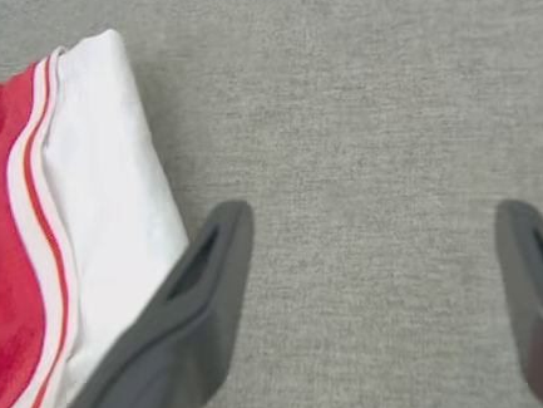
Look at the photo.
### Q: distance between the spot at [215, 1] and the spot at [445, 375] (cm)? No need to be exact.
18 cm

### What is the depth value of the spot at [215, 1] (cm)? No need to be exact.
26 cm

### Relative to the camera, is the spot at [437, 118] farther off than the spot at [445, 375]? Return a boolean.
True

